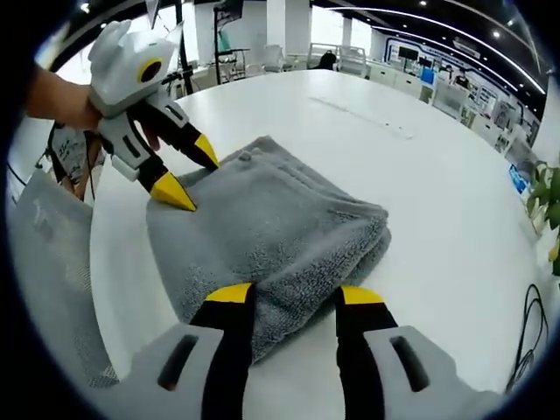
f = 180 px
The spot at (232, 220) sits 149 mm from the camera.
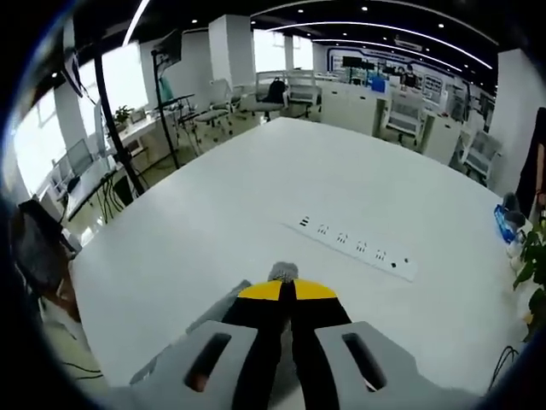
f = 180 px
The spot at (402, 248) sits 300 mm from the camera.
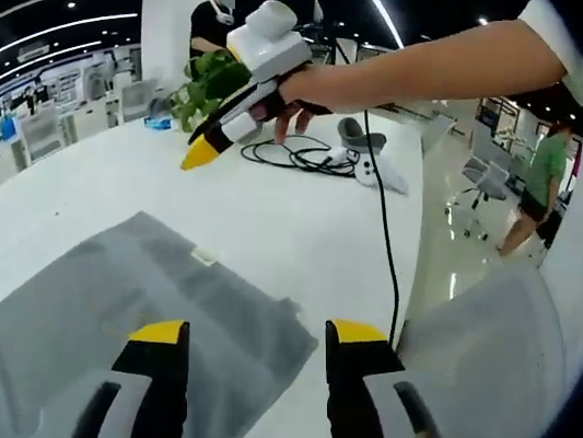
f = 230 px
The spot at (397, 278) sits 304 mm from the camera.
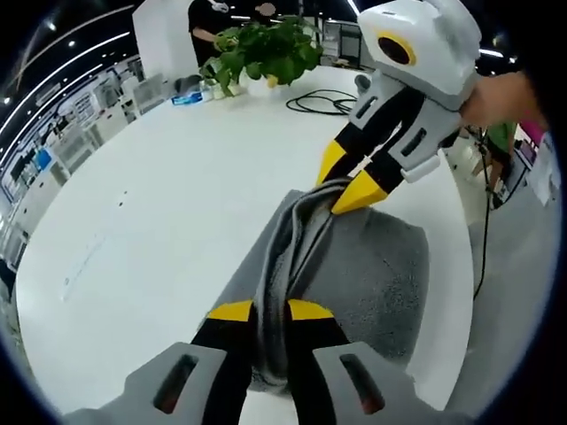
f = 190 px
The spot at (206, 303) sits 168 mm from the camera.
